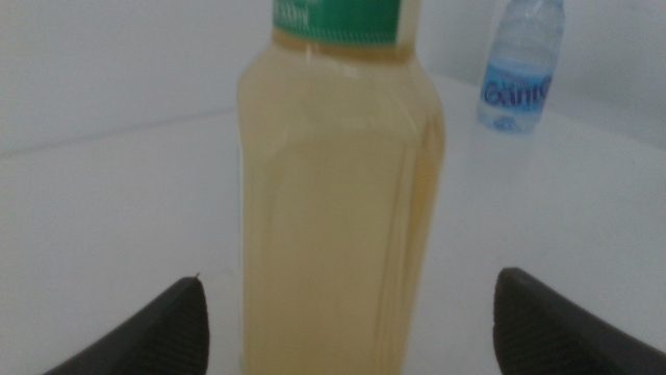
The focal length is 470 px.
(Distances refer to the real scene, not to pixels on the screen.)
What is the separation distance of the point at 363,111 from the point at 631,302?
292 mm

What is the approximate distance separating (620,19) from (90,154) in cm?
62.1

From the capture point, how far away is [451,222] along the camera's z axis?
0.32 m

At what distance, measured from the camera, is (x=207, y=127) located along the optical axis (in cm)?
41.0

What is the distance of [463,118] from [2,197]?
0.41 m

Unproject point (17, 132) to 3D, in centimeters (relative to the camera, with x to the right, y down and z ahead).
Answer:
(-24.2, -4.3, 35.6)

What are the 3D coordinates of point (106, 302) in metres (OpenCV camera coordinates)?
(-0.112, 0.055, 0.230)

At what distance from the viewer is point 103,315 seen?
0.22m

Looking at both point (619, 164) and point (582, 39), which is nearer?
point (619, 164)

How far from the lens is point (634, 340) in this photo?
83 mm

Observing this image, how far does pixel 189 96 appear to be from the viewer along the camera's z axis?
43.4 centimetres

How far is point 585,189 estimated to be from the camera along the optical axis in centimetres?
38.2

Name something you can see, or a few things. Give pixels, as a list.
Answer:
- water bottle (520, 63)

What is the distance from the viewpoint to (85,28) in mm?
351

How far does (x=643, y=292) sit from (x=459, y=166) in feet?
0.54

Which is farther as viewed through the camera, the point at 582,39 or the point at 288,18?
the point at 582,39

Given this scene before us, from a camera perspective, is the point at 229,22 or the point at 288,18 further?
the point at 288,18

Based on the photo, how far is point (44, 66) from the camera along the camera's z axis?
345 millimetres
